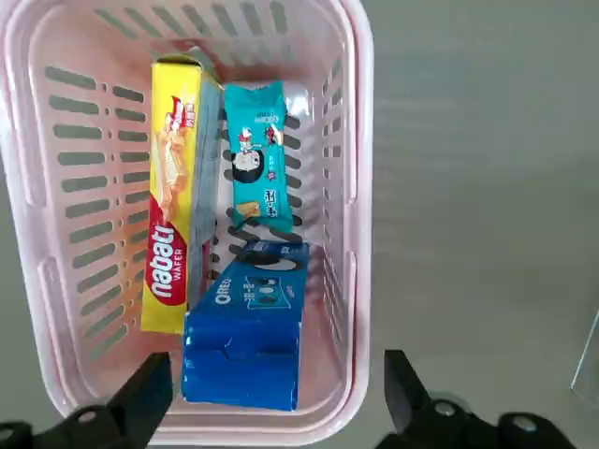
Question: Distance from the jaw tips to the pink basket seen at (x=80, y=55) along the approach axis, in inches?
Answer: 3.6

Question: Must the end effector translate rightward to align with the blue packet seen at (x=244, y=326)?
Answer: nope

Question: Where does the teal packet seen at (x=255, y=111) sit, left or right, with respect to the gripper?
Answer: left

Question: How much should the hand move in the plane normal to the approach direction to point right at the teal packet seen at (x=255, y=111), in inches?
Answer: left 1.2, then up 5.2

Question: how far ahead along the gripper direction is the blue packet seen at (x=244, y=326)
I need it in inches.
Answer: 1.2

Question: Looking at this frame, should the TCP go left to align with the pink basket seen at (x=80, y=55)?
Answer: yep

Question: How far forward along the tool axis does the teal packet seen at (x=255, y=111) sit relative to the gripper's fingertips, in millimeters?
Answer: 161

